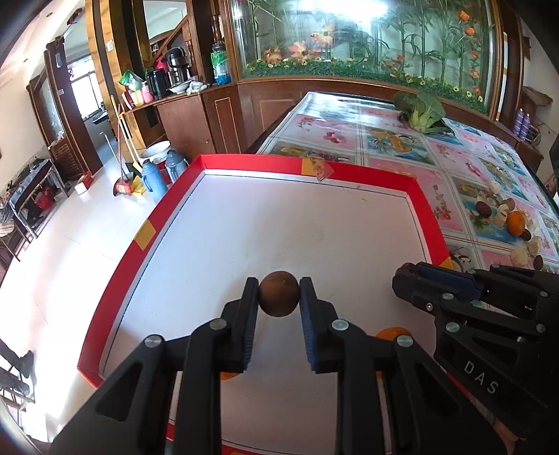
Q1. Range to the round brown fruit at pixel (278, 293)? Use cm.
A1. Approximately 10.6 cm.

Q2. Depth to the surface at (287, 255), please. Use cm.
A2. Approximately 17.2 cm.

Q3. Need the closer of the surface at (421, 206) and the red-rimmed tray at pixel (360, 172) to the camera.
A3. The surface at (421, 206).

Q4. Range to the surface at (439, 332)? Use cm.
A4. Approximately 6.6 cm.

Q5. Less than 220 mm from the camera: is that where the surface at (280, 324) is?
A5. Yes.

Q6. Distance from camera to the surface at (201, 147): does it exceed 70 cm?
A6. Yes.

